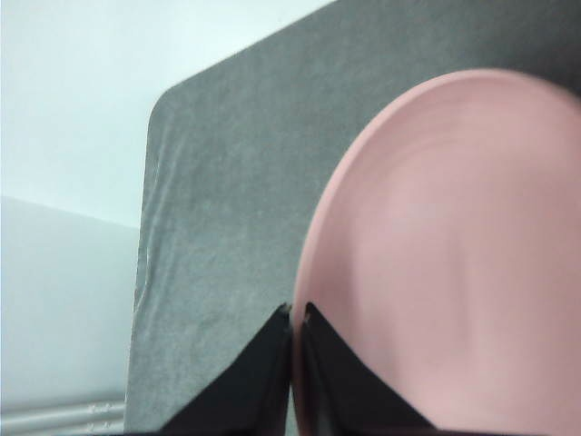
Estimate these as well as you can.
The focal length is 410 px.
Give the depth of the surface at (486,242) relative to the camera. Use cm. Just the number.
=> 20.7
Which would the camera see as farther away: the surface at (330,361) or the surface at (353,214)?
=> surface at (353,214)
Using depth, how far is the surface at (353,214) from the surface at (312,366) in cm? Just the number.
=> 9.6
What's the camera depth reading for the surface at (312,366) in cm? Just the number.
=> 9.3
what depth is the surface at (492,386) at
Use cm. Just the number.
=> 19.5
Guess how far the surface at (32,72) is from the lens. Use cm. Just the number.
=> 65.0
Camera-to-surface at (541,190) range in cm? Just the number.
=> 20.8
